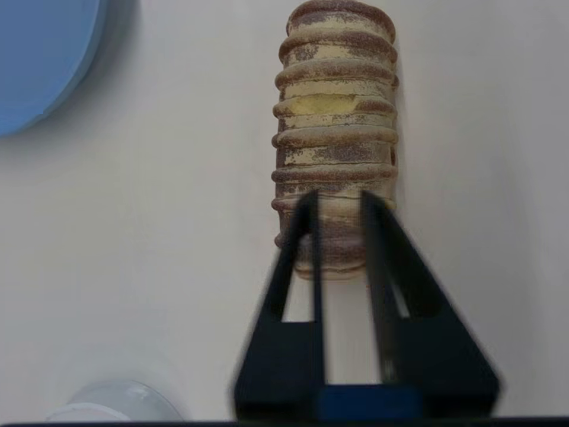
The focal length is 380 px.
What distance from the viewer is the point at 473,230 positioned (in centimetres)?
21.7

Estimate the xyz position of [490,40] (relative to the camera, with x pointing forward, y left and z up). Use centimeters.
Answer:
(20.7, -11.6, 9.8)

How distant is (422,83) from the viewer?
0.711 ft

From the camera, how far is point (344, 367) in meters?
0.241

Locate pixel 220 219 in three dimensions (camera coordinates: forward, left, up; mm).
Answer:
(250, 41, -4)

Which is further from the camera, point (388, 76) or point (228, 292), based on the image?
point (228, 292)

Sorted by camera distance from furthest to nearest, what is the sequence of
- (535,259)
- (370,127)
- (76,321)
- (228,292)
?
(76,321) → (228,292) → (535,259) → (370,127)

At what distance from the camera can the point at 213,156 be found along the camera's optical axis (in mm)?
247

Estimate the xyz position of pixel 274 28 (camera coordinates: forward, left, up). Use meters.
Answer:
(0.232, 0.005, 0.112)

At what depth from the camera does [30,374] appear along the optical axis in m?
0.291

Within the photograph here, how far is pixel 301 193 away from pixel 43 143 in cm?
19.2

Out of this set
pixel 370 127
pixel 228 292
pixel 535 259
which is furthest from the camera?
pixel 228 292

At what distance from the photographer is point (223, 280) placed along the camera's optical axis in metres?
0.253

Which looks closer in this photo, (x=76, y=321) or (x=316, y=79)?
(x=316, y=79)

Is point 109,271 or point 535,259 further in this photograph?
point 109,271

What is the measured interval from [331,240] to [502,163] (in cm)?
11.2

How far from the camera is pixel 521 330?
21.6cm

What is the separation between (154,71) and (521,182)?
0.234 m

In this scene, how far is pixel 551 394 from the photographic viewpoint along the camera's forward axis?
0.215 m

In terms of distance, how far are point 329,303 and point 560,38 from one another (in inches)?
7.94

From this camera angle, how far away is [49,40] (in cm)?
25.9

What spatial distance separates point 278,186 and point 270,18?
106mm

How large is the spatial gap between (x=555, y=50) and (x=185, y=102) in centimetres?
21.9
